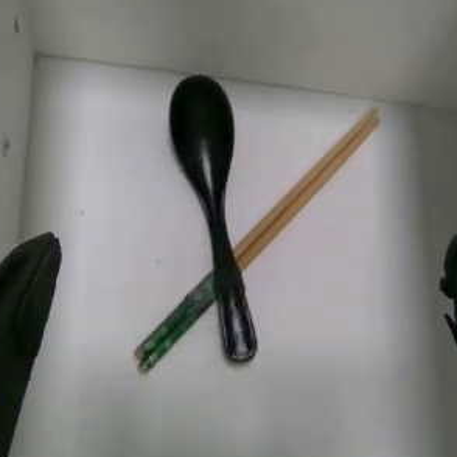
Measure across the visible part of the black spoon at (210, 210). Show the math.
Physical span ≈ 17.0 cm
Edge pixels: (196, 76), (227, 357)
Apparent span = √((227 − 196)² + (357 − 76)²) = 283 px
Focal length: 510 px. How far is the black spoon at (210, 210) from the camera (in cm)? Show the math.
Depth = focal length × physical span / apparent span = 510 × 17.0 / 283 = 30.6 cm
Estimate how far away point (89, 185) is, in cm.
30.1
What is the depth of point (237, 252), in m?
0.304
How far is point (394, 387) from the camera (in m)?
0.305
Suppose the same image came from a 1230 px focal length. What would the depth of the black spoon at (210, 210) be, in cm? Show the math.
Depth = focal length × physical span / apparent span = 1230 × 17.0 / 283 = 73.9 cm
